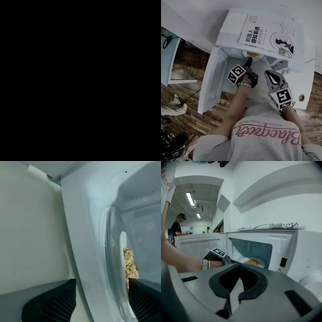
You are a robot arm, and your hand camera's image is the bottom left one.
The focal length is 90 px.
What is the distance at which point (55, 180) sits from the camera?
103 mm

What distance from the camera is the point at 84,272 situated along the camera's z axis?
97 mm

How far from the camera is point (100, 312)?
0.091 meters

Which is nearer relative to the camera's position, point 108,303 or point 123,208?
point 108,303

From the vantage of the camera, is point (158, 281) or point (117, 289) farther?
point (158, 281)

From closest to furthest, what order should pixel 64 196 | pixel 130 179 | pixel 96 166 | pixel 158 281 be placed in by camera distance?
pixel 96 166, pixel 64 196, pixel 130 179, pixel 158 281

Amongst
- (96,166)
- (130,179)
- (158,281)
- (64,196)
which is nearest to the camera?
(96,166)

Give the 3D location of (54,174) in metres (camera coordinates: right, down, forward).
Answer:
(-0.034, -0.075, 0.092)

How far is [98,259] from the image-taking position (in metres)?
0.091

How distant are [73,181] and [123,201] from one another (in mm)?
191

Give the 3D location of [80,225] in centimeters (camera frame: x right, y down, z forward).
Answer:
(0.0, -1.7, 9.6)

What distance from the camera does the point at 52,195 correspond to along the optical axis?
0.374 feet

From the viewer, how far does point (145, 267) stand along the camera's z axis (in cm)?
26.4

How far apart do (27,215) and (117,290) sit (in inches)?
4.89

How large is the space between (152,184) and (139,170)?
0.247ft

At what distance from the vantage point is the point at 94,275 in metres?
0.092

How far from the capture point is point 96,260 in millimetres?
90

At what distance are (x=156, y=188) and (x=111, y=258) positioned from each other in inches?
8.81

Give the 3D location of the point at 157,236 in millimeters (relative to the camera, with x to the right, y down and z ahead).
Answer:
(255, -16, 235)

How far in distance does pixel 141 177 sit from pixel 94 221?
13.7 centimetres

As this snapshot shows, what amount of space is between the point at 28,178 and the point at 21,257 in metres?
0.085

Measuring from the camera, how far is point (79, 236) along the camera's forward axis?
0.317ft

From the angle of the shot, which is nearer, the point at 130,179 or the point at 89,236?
the point at 89,236
